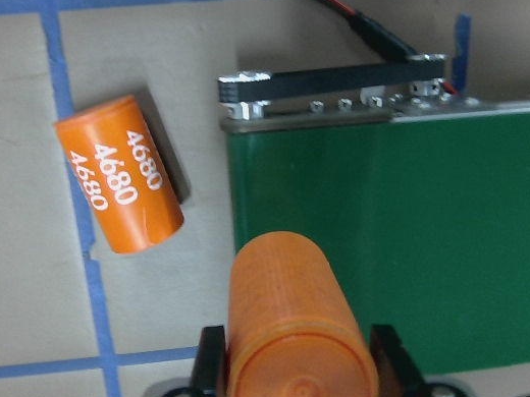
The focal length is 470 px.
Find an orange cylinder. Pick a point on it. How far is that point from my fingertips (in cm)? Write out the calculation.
Where the fingertips would meet: at (296, 352), depth ≈ 16.0 cm
Orange cylinder: at (303, 370), depth ≈ 13.4 cm
Ahead = object depth - fingertip depth = 13.4 - 16.0 = -2.6 cm
Right of the fingertips ≈ 0.0 cm
Down from the fingertips ≈ -0.4 cm
Straight-line distance = √(ahead² + right² + down²) = √((-2.6)² + 0.0² + (-0.4)²) = 2.6 cm
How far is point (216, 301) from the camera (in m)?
0.32
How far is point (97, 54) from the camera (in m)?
0.27
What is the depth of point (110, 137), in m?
0.25
